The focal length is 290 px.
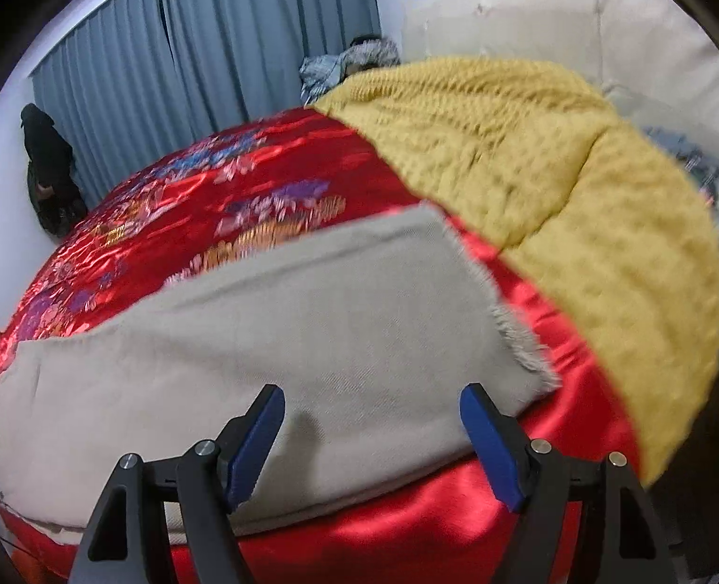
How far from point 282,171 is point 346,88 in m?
0.808

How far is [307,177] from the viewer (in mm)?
346

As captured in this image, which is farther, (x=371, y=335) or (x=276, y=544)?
(x=371, y=335)

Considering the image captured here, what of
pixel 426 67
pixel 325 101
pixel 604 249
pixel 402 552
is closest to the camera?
pixel 402 552

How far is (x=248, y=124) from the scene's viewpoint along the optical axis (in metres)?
1.244

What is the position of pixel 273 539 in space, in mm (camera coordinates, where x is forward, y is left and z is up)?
(78, 35, -95)

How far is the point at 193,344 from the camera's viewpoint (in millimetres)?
144

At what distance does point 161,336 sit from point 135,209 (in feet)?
1.942

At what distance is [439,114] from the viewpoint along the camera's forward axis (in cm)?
46.2

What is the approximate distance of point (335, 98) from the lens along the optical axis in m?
1.186

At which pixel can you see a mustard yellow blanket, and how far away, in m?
[555, 186], 0.180 m

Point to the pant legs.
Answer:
(291, 332)

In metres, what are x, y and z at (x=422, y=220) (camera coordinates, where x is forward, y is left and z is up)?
(0.185, -0.041, 0.048)

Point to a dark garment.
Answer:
[51, 172]

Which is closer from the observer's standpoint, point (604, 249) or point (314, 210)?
point (604, 249)

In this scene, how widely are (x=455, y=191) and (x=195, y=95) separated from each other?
2479mm

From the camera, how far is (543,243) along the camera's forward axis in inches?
6.66

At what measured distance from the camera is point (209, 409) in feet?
0.379

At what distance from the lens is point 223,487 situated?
0.054 metres

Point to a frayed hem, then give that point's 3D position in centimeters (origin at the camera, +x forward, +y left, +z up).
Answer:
(522, 346), at (11.6, -7.5, -2.4)

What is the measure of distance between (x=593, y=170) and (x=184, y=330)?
0.306 meters
